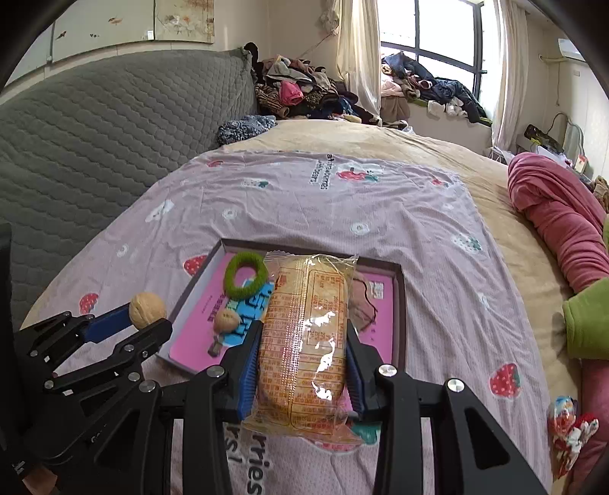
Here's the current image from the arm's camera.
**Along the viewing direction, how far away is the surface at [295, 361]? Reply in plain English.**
The surface at [295, 361] is at a depth of 0.089 m.

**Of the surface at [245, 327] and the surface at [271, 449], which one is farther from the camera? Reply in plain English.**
Given the surface at [271, 449] and the surface at [245, 327], the farther one from the lens is the surface at [245, 327].

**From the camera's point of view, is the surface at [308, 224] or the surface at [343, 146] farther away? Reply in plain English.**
Ranking the surface at [343, 146] and the surface at [308, 224] by depth, the farther comes out as the surface at [343, 146].

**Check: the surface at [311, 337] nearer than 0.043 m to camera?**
No

